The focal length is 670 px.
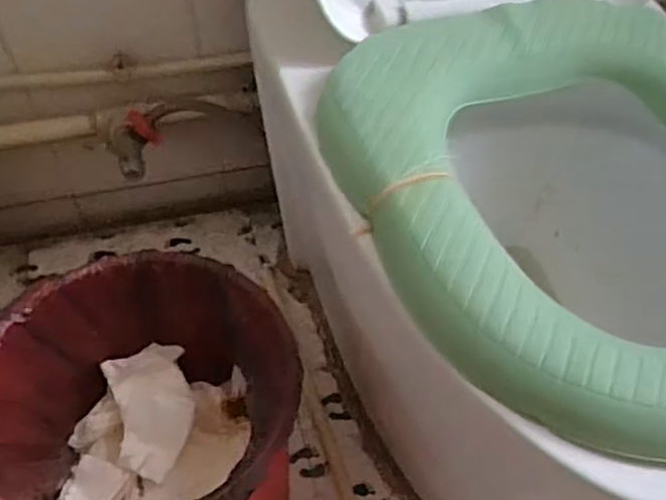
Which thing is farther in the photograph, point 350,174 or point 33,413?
point 33,413

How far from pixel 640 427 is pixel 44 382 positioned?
48.5cm

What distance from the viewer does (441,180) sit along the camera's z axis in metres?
0.453

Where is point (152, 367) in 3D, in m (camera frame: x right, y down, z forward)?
(-0.165, 0.109, 0.637)

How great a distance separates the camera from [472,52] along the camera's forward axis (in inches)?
20.98

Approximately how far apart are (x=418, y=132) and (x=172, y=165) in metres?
0.565

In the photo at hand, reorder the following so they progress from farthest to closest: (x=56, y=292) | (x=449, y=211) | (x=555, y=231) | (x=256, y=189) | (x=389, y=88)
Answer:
(x=256, y=189), (x=555, y=231), (x=56, y=292), (x=389, y=88), (x=449, y=211)

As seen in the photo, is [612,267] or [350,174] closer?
[350,174]

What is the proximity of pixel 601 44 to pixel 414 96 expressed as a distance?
0.591 feet

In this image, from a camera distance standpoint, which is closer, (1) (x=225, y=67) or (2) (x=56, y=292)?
(2) (x=56, y=292)

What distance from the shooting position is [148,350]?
25.66 inches

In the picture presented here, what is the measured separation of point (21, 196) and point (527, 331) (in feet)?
2.427

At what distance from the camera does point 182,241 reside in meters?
0.955

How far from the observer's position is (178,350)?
0.661 meters

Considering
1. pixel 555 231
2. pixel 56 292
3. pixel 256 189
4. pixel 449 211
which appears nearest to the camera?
pixel 449 211

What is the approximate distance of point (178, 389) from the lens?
2.062 ft

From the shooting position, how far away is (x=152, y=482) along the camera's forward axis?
607 millimetres

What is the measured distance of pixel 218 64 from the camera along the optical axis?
82.0cm

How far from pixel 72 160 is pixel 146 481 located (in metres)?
0.472

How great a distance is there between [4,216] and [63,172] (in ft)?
0.295

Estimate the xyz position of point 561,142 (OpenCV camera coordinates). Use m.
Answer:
(0.222, -0.104, 0.638)

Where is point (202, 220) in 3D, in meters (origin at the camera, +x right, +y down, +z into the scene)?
(-0.181, -0.039, 0.975)

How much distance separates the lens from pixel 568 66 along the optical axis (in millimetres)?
545
